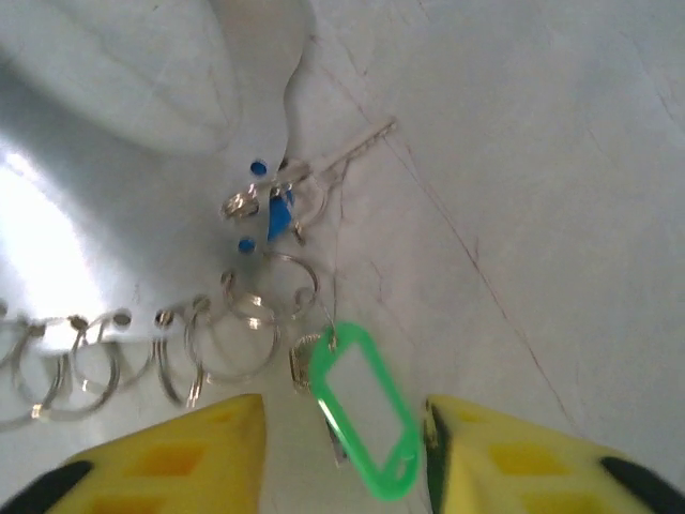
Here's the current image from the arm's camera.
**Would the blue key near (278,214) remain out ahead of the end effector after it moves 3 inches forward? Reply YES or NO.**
NO.

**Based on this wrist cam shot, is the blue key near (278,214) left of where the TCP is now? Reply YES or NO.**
YES.

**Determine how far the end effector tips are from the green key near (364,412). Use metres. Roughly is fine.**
My estimate: 0.02 metres.

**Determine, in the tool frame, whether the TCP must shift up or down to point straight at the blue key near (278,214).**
Shift up.

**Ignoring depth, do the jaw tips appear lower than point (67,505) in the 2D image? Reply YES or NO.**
NO.

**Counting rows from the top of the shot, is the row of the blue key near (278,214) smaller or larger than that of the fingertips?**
The row number is smaller for the blue key near (278,214).

